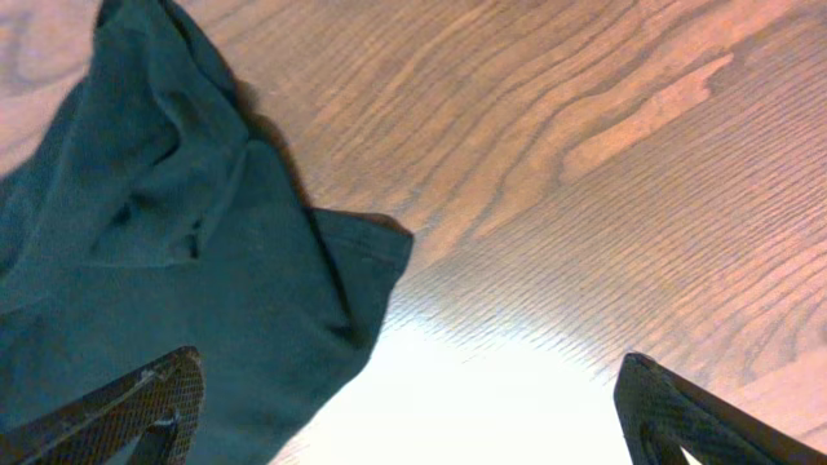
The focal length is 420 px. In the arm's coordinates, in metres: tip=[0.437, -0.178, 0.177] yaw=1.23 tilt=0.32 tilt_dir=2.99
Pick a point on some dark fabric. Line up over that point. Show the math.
Dark fabric: at (168, 252)
Spot straight below the gripper: (428, 252)
Gap right in the picture ~ -0.170 m
Gap up in the picture ~ -0.001 m
Picture right, in the arm's axes = (cos(yaw), sin(yaw)) = (cos(1.23), sin(1.23)) = (0.334, 0.942)
Picture up, in the arm's axes = (-sin(yaw), cos(yaw)) = (-0.942, 0.334)
Move = gap right * picture right + gap up * picture up = -0.170 * (0.334, 0.942) + (-0.001) * (-0.942, 0.334) = (-0.056, -0.160) m
Target = tip + move = (0.437, -0.178) + (-0.056, -0.160) = (0.381, -0.338) m
Distance to move = sqrt((-0.056)**2 + (-0.160)**2) = 0.170 m
Lined up already (within 0.02 m)? 0.170 >= 0.02, so no
